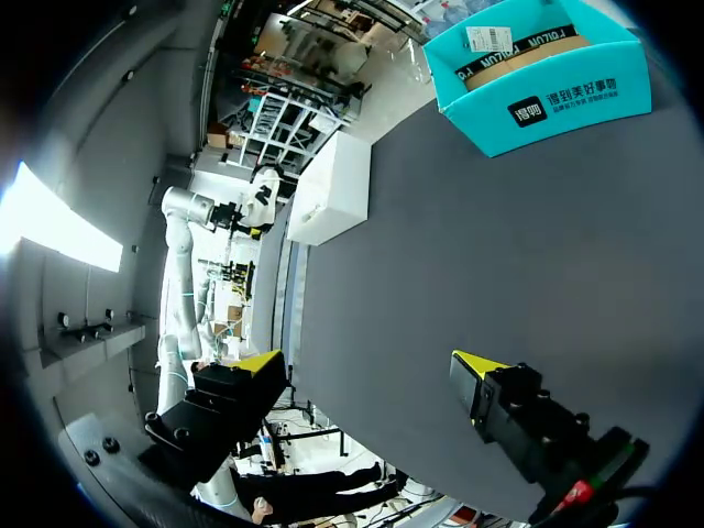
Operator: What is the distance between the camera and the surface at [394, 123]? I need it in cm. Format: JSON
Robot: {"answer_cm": 207.9}
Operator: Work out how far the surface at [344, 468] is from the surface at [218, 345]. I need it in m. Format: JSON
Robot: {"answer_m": 1.807}
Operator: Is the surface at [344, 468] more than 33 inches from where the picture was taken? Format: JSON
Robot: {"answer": true}
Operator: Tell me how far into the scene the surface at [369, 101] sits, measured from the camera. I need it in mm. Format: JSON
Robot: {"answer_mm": 2666}
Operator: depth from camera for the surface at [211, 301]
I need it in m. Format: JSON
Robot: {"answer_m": 2.065}
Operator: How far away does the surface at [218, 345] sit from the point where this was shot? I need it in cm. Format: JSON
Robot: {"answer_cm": 143.3}
